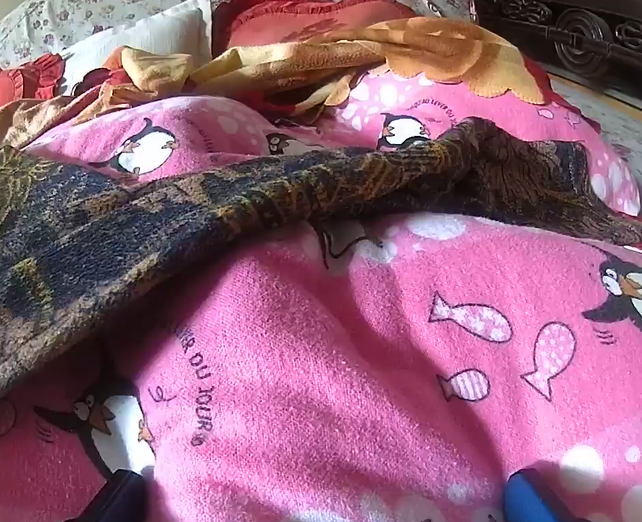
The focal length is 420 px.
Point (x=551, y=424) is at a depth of 93 mm.
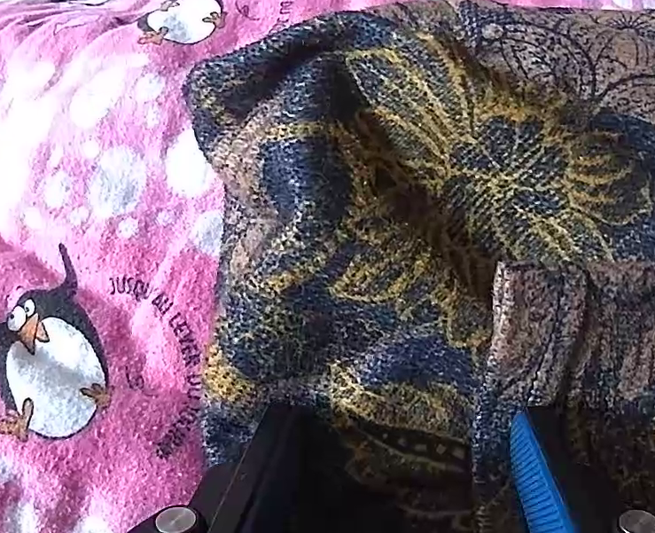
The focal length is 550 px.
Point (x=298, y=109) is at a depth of 120 mm.
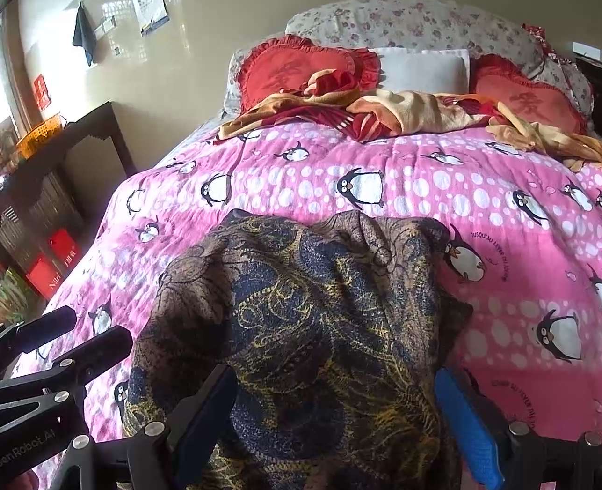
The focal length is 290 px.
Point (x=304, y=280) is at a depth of 185 mm.
